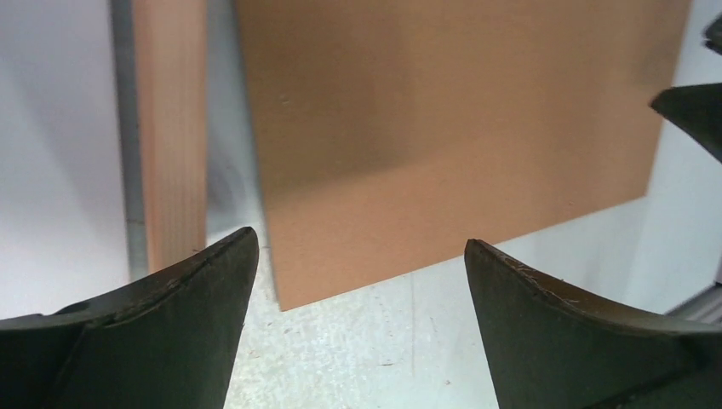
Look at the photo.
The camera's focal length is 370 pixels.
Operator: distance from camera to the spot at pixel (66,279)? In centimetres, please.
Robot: It's about 13.4 cm away.
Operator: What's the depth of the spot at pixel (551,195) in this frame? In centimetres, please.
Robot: About 24.7 cm from the camera.
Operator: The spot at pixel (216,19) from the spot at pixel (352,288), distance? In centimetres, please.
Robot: About 13.7 cm.
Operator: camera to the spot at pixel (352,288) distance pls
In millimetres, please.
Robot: Looks like 195 mm.
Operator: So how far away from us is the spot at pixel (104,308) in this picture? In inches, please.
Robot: It's 3.0 in away.
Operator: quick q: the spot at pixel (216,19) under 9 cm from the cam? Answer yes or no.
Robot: no
